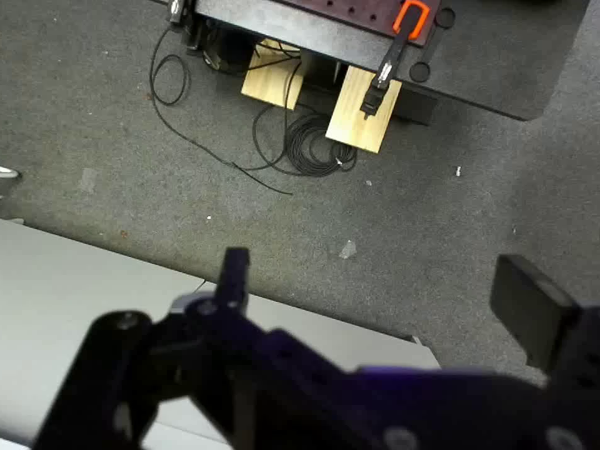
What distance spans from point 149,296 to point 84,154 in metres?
0.569

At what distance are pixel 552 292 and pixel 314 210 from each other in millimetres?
1224

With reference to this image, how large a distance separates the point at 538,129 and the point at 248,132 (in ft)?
2.685

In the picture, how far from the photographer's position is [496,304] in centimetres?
16.0

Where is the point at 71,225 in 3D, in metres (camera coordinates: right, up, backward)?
(-0.691, -0.001, -1.351)

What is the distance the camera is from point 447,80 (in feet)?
1.635

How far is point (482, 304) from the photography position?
138.2 cm

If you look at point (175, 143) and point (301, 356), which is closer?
point (301, 356)

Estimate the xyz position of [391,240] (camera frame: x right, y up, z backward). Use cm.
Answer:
(26.7, -4.7, -136.4)

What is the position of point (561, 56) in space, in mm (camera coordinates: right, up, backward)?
(270, 175, -491)

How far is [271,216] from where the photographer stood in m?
1.353

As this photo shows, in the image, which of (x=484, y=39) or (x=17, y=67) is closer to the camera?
(x=484, y=39)

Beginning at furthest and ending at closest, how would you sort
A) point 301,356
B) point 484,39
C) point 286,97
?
1. point 286,97
2. point 484,39
3. point 301,356

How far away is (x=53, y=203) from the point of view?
1347mm

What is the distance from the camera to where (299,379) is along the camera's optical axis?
3.33 inches

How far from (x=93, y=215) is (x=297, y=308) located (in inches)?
26.44

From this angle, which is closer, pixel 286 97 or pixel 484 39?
pixel 484 39

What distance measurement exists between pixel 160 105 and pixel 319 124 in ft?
1.530

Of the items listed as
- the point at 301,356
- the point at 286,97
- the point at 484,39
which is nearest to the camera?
the point at 301,356

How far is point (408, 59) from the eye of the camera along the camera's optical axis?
49.3cm

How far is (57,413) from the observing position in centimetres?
7.9

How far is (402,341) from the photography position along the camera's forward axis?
4.284ft

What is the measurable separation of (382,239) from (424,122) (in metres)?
0.352
